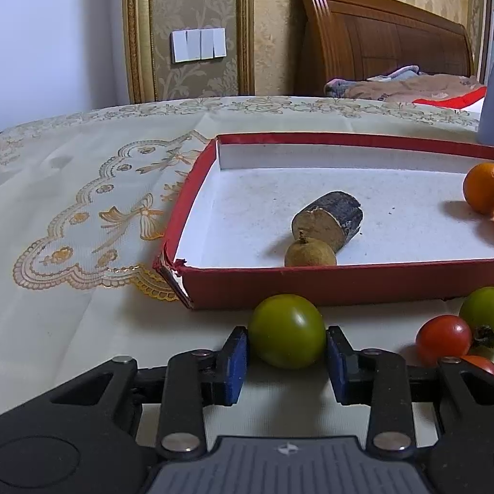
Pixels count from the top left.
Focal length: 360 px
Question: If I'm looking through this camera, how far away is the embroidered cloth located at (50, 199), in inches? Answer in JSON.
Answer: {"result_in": 11.6}

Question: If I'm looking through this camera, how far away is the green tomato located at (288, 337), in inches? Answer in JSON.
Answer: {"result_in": 5.5}

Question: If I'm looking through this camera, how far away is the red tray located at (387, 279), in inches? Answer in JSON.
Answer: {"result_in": 6.9}

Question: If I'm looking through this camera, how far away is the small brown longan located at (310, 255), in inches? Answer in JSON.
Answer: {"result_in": 7.6}

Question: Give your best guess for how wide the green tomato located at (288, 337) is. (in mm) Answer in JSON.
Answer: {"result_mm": 32}

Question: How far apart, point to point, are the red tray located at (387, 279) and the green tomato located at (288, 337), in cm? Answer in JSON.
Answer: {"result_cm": 6.5}

